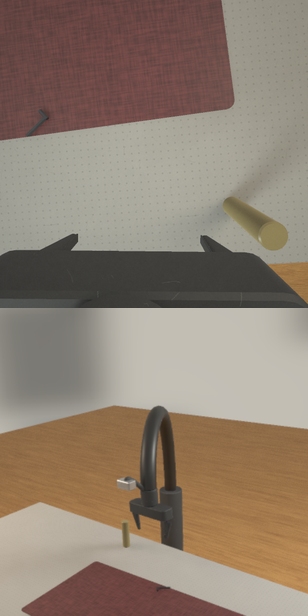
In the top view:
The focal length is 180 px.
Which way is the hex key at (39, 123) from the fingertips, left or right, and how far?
Left 13.0 centimeters.
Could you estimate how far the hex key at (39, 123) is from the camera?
22.8 centimeters.
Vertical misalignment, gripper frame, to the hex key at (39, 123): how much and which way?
Up 11.0 centimeters.
